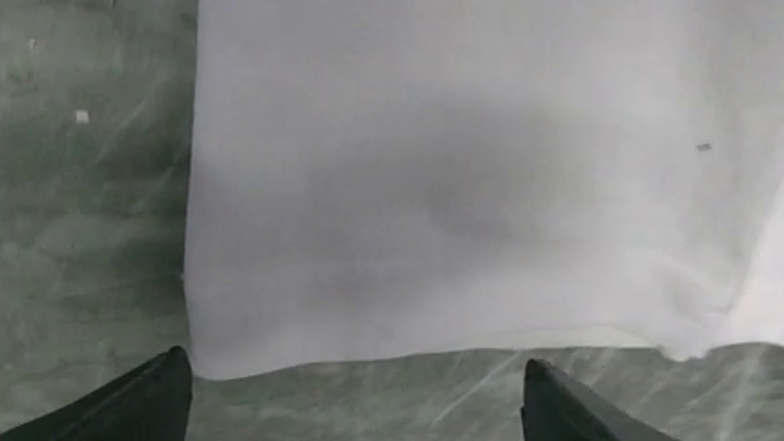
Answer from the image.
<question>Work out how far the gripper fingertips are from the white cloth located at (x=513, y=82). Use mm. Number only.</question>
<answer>77</answer>
